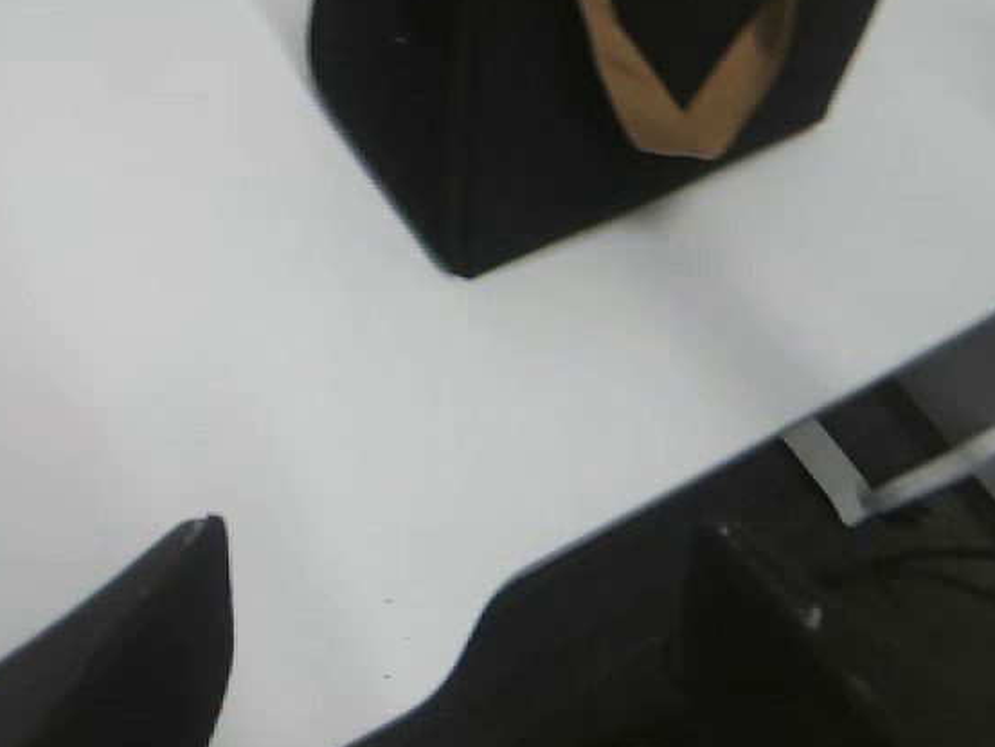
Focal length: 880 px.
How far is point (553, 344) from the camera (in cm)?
40.5
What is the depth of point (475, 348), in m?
0.399
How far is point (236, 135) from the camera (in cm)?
45.3
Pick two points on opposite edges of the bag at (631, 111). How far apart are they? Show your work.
Real span ≈ 26.6 cm
Opposite edges: (333, 111), (824, 111)
Span in pixels = 824 - 333 = 491 px
